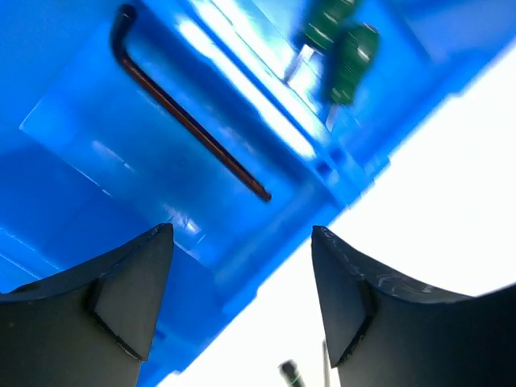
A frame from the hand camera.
Suppose the stubby green screwdriver at (321,28) gets towed away from the dark L-shaped hex key at (126,16). Which side of the stubby green screwdriver at (321,28) is at the front, right or left?
right

To have a horizontal scan of the image reach the dark L-shaped hex key at (126,16) only after the stubby green screwdriver at (321,28), should it begin at the left or right edge?
right

